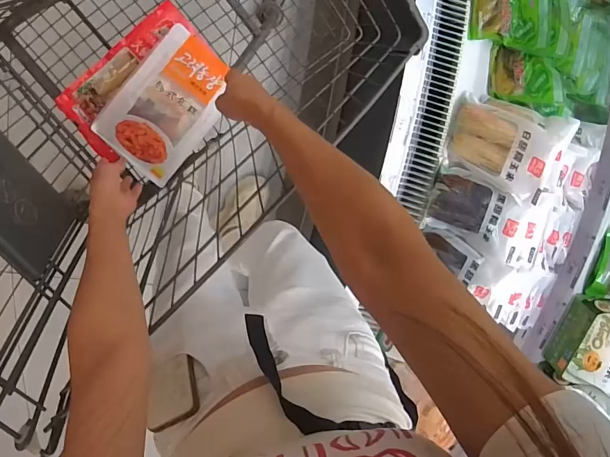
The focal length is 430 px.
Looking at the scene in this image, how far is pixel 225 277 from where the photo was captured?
69.5 centimetres

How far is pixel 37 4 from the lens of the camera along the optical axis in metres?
0.53

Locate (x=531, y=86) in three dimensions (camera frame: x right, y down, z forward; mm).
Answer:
(534, -301, 834)

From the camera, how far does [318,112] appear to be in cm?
114.6

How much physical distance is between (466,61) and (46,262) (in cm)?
86.9

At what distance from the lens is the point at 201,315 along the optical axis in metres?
0.57

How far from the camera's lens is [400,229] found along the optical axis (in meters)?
0.33

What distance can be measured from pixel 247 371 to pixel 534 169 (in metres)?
0.67

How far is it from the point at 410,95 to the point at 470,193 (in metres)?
0.24

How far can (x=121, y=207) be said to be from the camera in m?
0.52

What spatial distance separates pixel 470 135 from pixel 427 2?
10.96 inches

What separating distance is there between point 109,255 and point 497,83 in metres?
0.86

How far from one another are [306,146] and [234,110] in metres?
0.14

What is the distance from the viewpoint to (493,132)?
31.47 inches

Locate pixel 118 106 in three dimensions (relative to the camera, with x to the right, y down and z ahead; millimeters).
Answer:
(-287, -195, 607)

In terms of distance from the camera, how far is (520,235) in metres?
0.84

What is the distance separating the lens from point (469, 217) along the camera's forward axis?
34.67 inches

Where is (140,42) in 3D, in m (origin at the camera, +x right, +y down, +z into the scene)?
(-0.252, -0.304, 0.608)
